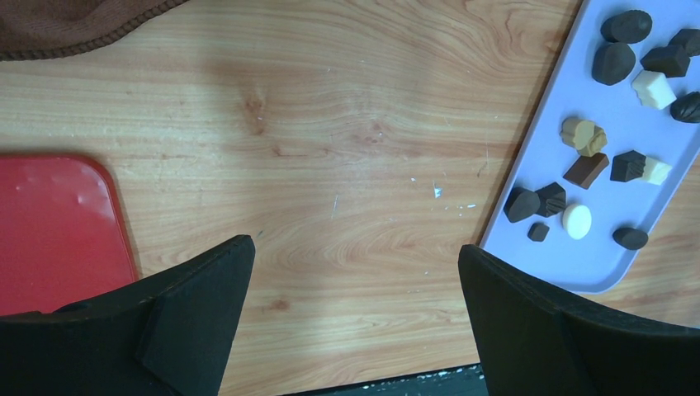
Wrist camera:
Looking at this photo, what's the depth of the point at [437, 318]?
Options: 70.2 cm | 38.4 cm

38.4 cm

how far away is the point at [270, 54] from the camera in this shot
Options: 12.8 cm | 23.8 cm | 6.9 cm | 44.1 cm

23.8 cm

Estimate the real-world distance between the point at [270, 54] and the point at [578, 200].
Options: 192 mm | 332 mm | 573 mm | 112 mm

332 mm

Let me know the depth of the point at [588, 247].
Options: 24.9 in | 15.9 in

15.9 in

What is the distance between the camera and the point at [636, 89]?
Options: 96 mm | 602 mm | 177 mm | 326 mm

326 mm

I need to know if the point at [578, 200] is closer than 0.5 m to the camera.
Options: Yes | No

Yes

